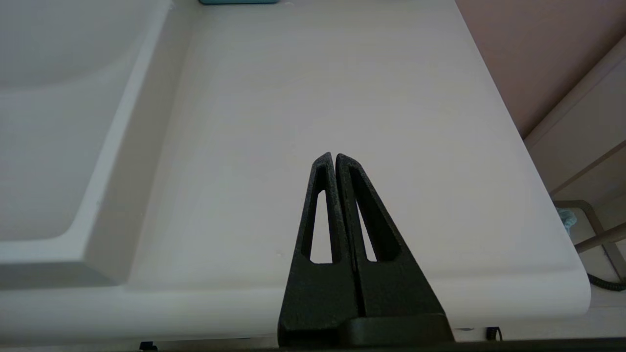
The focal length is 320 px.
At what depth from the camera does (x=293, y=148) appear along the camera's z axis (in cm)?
32.3

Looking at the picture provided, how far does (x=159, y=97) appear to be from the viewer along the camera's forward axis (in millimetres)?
324

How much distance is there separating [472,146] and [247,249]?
247mm

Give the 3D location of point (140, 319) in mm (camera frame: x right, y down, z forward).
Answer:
(-136, 110, 241)

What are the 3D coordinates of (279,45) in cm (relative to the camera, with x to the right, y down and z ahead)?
(-4.7, -17.3, 40.8)

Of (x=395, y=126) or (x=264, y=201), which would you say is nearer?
(x=264, y=201)

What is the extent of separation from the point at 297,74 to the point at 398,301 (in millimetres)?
347

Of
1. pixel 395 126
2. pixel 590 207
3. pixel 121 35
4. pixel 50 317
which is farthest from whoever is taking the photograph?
pixel 590 207

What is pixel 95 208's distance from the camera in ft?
0.748

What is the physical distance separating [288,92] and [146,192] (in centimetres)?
18.4

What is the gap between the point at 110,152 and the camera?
0.832 ft

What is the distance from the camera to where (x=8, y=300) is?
0.249 m

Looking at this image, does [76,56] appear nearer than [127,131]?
No

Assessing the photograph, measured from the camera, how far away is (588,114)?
66.3cm

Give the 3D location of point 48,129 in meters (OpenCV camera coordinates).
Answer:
(-0.351, -0.063, 0.407)

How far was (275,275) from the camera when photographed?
255 millimetres

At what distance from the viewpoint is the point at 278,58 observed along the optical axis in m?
0.394

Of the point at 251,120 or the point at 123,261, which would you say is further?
the point at 251,120

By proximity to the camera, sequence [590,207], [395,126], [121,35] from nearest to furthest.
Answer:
[395,126]
[121,35]
[590,207]

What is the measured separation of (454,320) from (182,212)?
0.248 meters

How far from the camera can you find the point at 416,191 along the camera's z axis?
298 millimetres

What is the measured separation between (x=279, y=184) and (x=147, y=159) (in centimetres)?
12.7

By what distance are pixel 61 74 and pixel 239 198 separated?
0.368 metres
